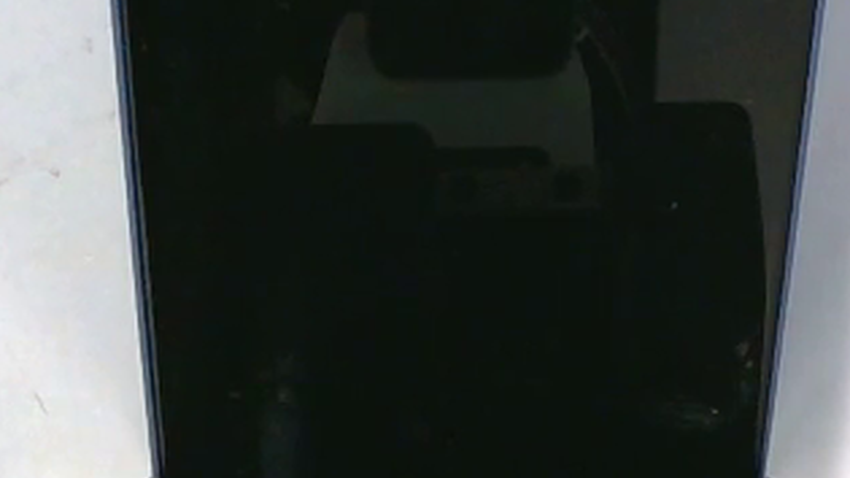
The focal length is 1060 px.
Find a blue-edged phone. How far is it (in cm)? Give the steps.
Location: (465, 363)
Opposite edges: (147, 378), (773, 378)
Span in pixels = 773 - 147 = 626 px
Physical span ≈ 6.9 cm
Depth = focal length × physical span / span in pixels = 1060 × 6.9 / 626 = 11.7 cm
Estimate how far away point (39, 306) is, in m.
0.14
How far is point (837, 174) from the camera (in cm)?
12.5
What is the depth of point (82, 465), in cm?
14.6
